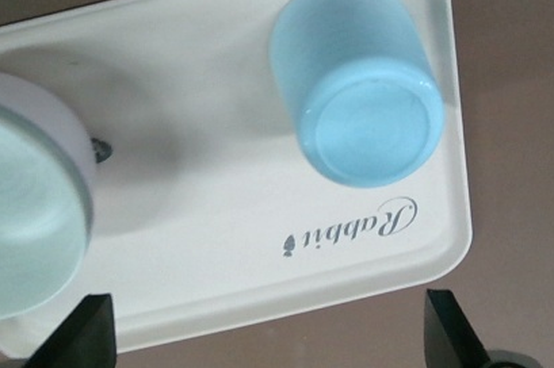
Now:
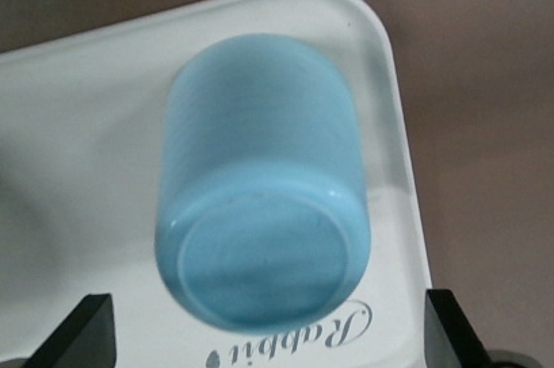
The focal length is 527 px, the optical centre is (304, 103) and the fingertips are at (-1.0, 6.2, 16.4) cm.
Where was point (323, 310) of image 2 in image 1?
[409, 169]
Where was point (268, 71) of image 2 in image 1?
[365, 2]
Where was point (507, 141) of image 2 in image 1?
[533, 69]
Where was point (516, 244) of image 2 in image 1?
[535, 154]
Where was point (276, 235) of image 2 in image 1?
[382, 112]
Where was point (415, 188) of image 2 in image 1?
[460, 103]
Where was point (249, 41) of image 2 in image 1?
out of view
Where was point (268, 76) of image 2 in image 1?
[366, 6]
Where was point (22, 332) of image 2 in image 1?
[147, 213]
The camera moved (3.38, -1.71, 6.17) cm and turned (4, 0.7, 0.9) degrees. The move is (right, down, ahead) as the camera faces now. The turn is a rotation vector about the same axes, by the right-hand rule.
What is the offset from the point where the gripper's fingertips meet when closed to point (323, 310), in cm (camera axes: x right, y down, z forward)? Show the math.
Same point in image 1: (409, 169)
Lens distortion: small
Corrected for the turn = (409, 169) rotated by (-4, -0.7, -0.9) degrees = (405, 205)
Parallax in y = 205 - 310 = -105 px
Pixels from centre = 205 - 103 = 102 px
Depth = (focal length * move down - pixels from centre * move ahead) / parallax = (527 * (-1.71) - 102 * 6.17) / (-105) = (-901.17 - 629.34) / (-105) = -1530.51 / (-105) = 14.6 cm
Right of the camera = (x - centre x) * depth / focal length = (323 - 304) * 14.6 / 527 = 0.5 cm
Down from the camera = (y - centre y) * depth / focal length = (310 - 103) * 14.6 / 527 = 5.7 cm
From the fingertips = (right, down, depth) - fingertips = (0.5, 5.7, 14.6) - (-1.0, 6.2, 16.4) = (1.5, -0.5, -1.8) cm
Between the fingers? yes
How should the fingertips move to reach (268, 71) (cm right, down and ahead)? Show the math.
Same point in image 1: (365, 2)
Lens distortion: small
Corrected for the turn = (365, 2) rotated by (-4, -0.7, -0.9) degrees = (357, 39)
Parallax in x = 357 - 268 = 89 px
Pixels from centre = 357 - 304 = 53 px
Depth = (focal length * move right - pixels from centre * move ahead) / parallax = (527 * 3.38 - 53 * 6.17) / 89 = (1781.26 - 327.01) / 89 = 1454.25 / 89 = 16.3 cm
Right of the camera = (x - centre x) * depth / focal length = (268 - 304) * 16.3 / 527 = -1.1 cm
Down from the camera = (y - centre y) * depth / focal length = (71 - 103) * 16.3 / 527 = -1.0 cm
From the fingertips = (right, down, depth) - fingertips = (-1.1, -1.0, 16.3) - (-1.0, 6.2, 16.4) = (-0.1, -7.2, -0.1) cm
Between the fingers? no
